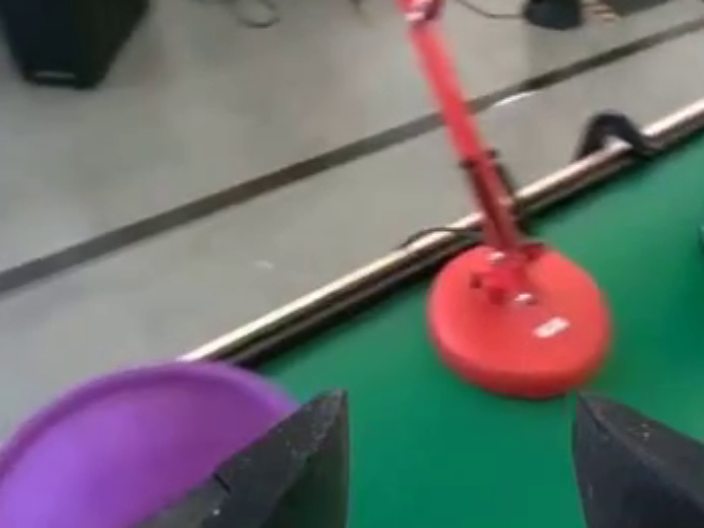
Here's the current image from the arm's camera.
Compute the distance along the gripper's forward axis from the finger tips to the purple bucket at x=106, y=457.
20.8 cm or so.
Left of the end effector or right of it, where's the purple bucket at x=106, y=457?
The purple bucket at x=106, y=457? left.
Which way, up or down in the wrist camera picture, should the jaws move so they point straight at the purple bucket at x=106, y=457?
The answer is down.
